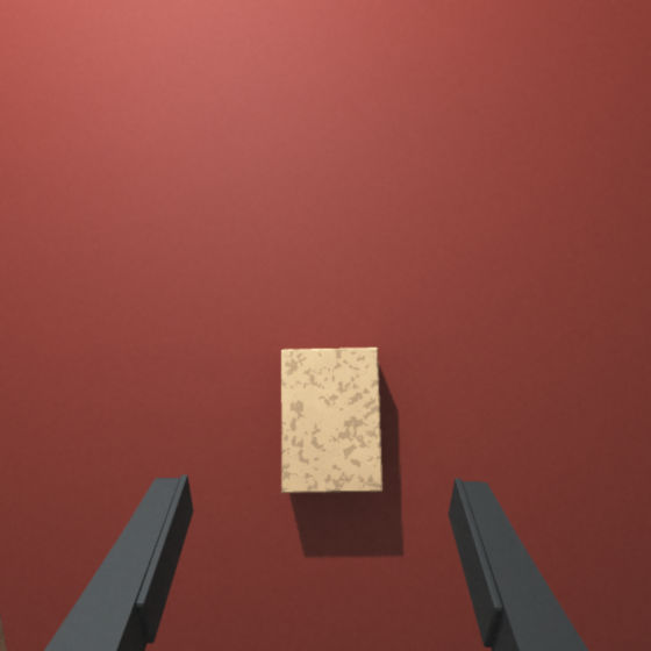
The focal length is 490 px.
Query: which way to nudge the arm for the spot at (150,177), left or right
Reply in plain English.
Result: The lateral correction needed for the spot at (150,177) is to the left.
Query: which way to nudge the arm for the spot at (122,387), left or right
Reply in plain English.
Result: The lateral correction needed for the spot at (122,387) is to the left.
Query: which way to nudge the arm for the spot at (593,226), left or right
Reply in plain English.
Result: The lateral correction needed for the spot at (593,226) is to the right.
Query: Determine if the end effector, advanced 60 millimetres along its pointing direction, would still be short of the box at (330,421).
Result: yep
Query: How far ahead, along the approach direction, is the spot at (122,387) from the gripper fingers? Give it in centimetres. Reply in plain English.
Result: The forward offset of the spot at (122,387) from the gripper's fingertips along the approach axis is 13.5 centimetres.
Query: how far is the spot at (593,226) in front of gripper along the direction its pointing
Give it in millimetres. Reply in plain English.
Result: To be level with the spot at (593,226), the gripper must still advance 188 millimetres.
